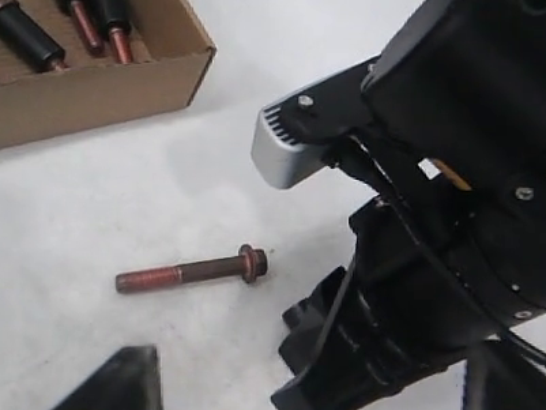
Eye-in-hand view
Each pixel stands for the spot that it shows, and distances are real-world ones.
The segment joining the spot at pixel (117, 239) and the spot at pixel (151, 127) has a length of 71 millimeters.
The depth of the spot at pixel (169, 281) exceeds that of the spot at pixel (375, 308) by 90 millimeters.
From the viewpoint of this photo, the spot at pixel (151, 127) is 364 millimeters away.
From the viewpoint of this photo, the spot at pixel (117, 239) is 324 millimeters away.
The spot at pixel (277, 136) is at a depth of 203 millimeters.
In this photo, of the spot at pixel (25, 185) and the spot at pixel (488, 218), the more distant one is the spot at pixel (25, 185).
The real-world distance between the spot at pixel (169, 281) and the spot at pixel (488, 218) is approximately 169 millimeters.
